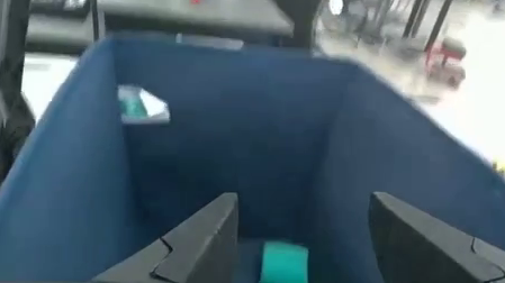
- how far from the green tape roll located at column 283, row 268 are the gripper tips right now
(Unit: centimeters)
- 32.3cm
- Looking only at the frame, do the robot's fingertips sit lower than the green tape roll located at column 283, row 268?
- no
